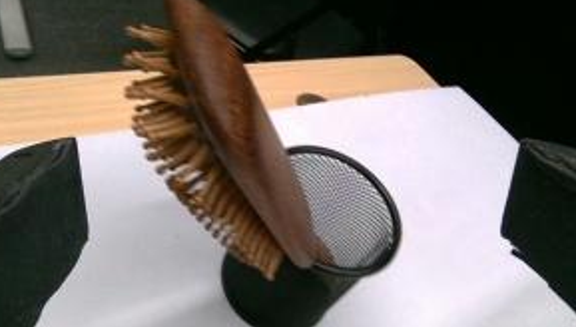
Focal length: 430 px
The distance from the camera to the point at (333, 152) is 28.1 cm.
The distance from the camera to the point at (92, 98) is 39.1 cm.
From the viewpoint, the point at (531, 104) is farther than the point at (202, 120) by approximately 105.1 cm.
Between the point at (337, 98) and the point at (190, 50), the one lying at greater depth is the point at (337, 98).
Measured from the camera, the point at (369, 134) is 48.1 cm away.
